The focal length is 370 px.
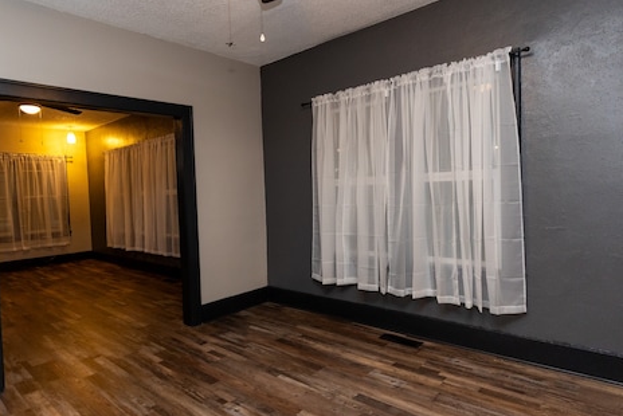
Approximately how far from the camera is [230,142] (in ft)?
12.7

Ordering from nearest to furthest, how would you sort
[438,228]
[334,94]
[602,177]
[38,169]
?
[602,177] < [438,228] < [334,94] < [38,169]

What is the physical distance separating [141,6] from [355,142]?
6.64 ft

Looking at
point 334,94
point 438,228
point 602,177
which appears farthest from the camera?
point 334,94

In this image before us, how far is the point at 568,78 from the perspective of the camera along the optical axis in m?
2.58

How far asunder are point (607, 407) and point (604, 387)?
262mm

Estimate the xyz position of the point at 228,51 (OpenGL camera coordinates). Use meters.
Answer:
(-0.84, 1.56, -3.66)

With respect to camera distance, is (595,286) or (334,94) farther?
(334,94)

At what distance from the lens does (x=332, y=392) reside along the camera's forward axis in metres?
2.33

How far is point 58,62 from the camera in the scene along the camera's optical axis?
8.39ft

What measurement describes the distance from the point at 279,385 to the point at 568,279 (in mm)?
1988

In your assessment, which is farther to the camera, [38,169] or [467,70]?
[38,169]

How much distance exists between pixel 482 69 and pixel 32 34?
3.17 m

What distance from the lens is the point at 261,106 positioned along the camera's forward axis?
421cm

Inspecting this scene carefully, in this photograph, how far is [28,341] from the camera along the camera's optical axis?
9.77 feet

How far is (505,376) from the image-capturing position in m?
2.58

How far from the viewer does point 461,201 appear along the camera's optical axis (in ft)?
9.38

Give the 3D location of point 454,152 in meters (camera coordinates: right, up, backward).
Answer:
(1.03, 0.41, -2.89)

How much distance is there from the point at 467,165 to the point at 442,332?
1.31 m

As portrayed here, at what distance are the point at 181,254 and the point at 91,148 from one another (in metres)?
4.93

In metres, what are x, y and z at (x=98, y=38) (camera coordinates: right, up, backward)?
(-1.69, 1.35, -2.79)

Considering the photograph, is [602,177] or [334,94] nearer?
[602,177]

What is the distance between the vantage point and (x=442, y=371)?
265cm
